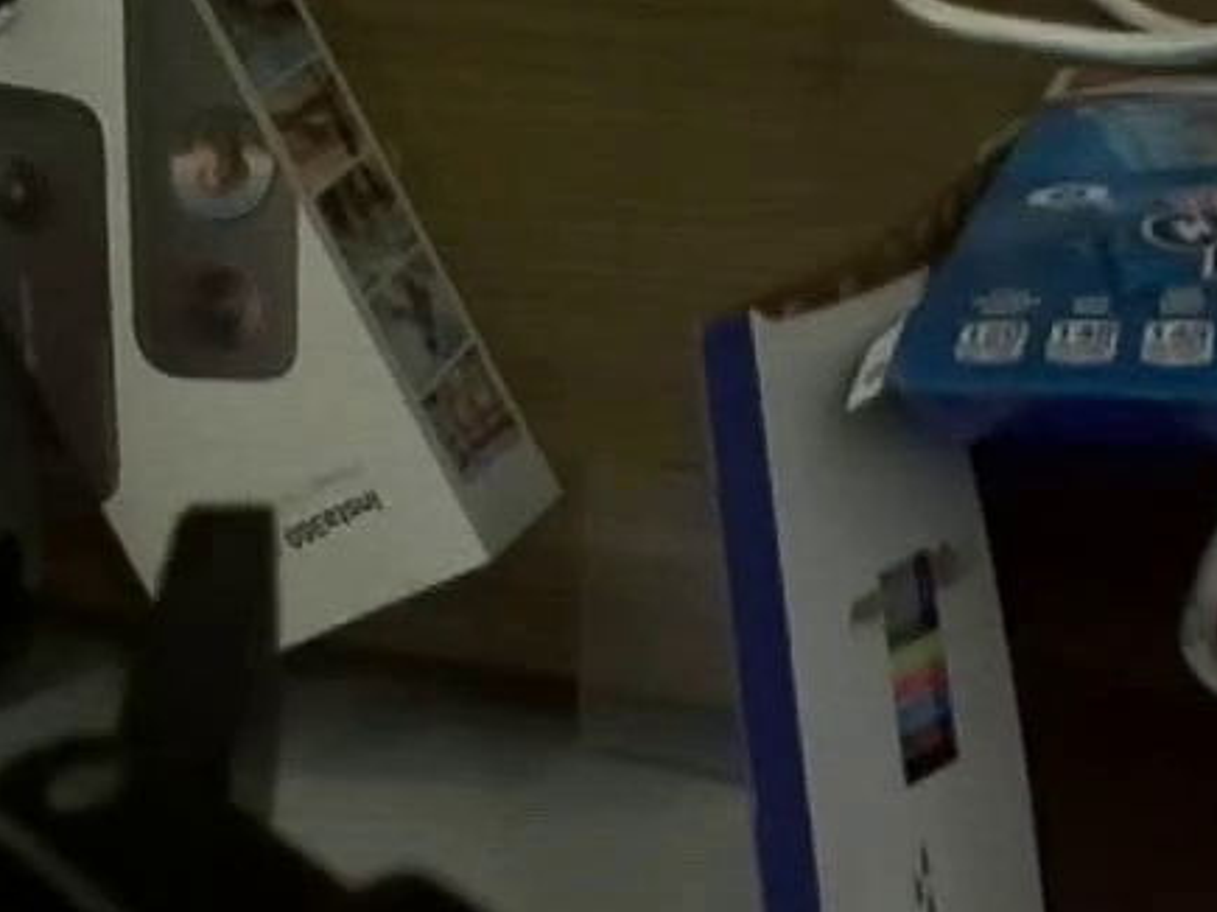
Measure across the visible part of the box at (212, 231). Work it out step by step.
Actual span ≈ 12.4 cm
Edge pixels: (11, 340), (378, 143)
Span in pixels = sqrt((378 - 11)^2 + (340 - 143)^2) = 417 px
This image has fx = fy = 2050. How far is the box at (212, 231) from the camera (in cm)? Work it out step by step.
Distance from the camera = focal length * actual span / span in pixels = 2050 * 12.4 / 417 = 61.0 cm
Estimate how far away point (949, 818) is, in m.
0.383
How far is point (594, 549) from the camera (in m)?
0.626
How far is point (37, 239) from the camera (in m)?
0.599
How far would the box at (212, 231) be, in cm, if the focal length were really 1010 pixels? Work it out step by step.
Distance from the camera = focal length * actual span / span in pixels = 1010 * 12.4 / 417 = 30.0 cm
